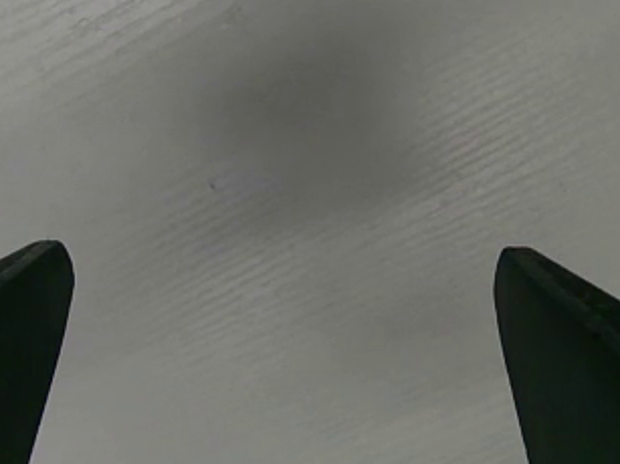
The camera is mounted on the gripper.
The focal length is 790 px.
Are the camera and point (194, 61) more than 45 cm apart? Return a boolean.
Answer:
False
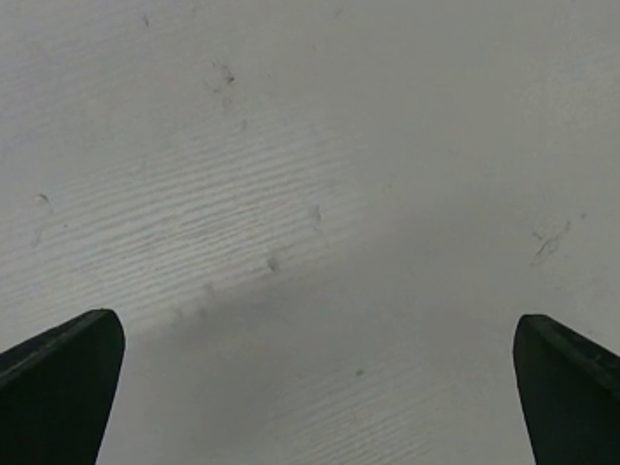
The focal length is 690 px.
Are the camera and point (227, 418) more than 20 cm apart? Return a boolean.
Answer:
True
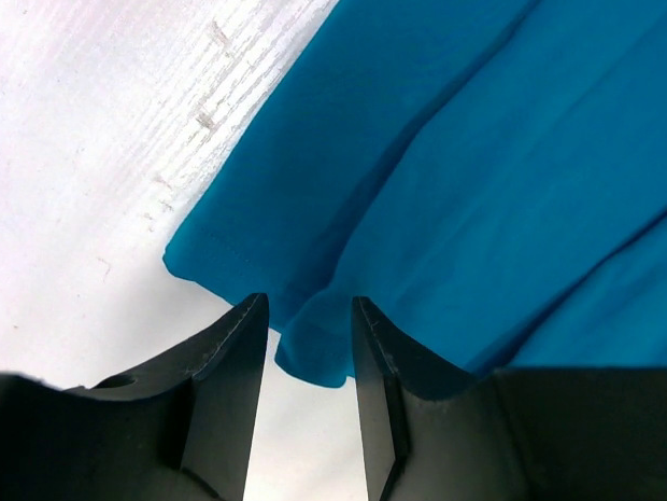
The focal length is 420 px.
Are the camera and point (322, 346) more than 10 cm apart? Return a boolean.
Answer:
True
